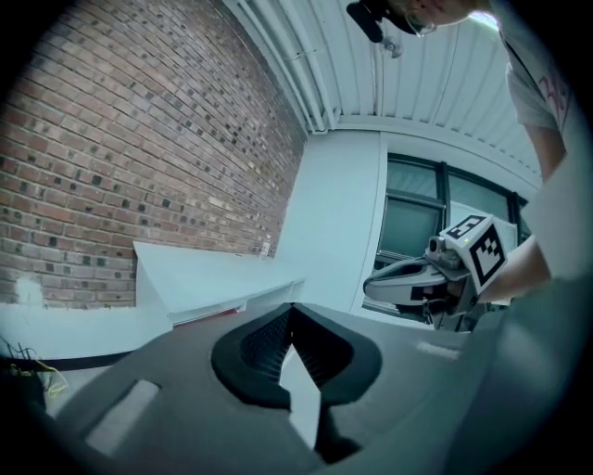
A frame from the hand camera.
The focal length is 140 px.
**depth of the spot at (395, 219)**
roughly 1.6 m

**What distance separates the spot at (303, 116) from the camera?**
roughly 1.5 m

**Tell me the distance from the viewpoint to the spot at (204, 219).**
roughly 0.8 m

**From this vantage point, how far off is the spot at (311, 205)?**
roughly 1.7 m

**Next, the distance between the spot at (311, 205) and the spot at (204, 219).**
roughly 1.2 m

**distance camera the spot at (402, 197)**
roughly 1.5 m

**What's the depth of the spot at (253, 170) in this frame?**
roughly 1.1 m

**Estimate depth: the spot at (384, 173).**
roughly 1.4 m

